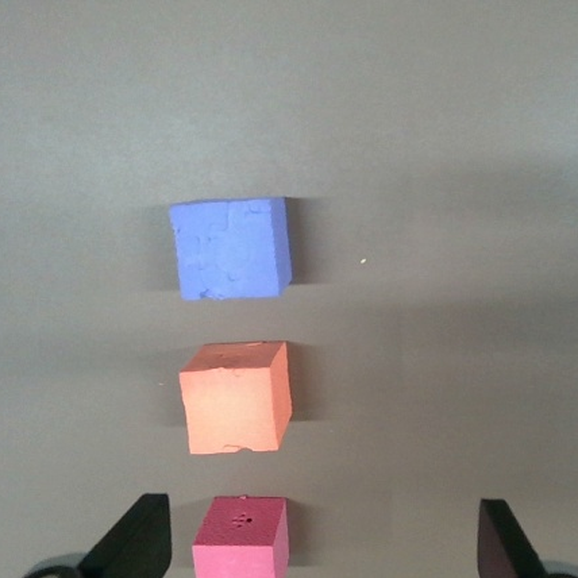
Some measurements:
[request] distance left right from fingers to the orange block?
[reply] 70 millimeters to the left
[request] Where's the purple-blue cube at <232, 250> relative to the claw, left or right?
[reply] left
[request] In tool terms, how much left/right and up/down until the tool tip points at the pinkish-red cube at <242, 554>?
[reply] 75 millimeters to the left, 121 millimeters down
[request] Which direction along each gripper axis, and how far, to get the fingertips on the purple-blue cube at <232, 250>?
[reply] 66 millimeters to the left, 97 millimeters up, 163 millimeters forward
